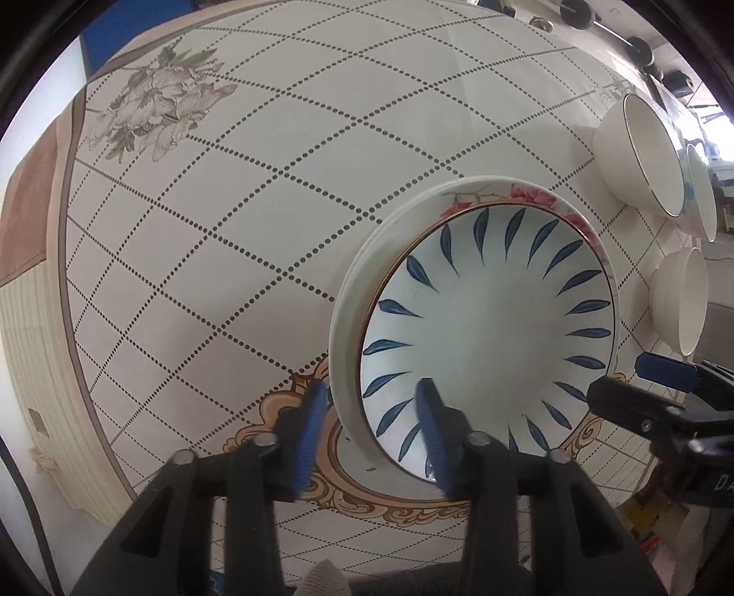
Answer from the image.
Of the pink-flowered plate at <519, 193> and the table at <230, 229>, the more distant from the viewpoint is the table.
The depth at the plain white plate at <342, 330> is 134 mm.
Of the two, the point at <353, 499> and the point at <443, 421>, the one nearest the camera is the point at <443, 421>.
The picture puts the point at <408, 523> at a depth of 213 mm.
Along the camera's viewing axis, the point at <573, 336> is 160 mm out.
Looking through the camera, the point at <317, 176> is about 160 mm away.
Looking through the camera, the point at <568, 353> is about 162 mm away.
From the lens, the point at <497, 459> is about 63 mm away.
